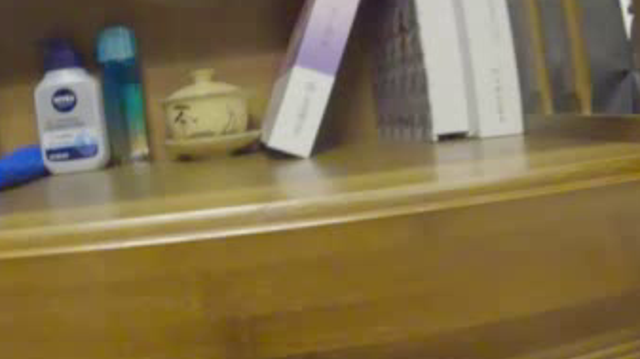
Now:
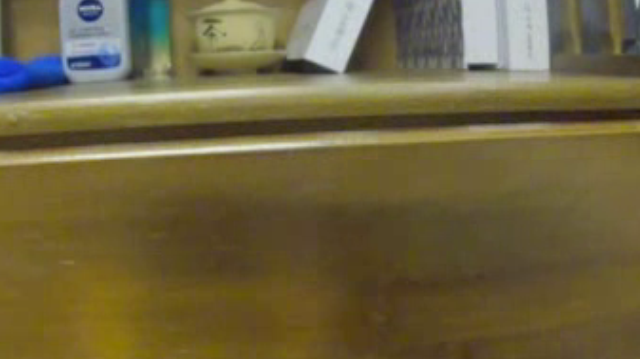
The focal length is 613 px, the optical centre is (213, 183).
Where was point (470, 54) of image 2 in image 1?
[439, 125]
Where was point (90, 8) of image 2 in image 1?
[64, 99]
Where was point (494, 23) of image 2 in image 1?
[462, 90]
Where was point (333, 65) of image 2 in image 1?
[299, 151]
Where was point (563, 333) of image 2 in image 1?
out of view
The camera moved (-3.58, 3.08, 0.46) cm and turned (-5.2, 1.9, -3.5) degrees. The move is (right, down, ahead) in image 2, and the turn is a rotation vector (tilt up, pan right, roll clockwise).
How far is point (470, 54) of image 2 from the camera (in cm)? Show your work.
Match in image 1: (439, 125)
Lens distortion: too large to triangulate
Estimated depth ≈ 40.7 cm
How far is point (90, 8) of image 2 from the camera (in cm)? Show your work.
Match in image 1: (64, 99)
Lens distortion: too large to triangulate
Estimated depth ≈ 51.7 cm
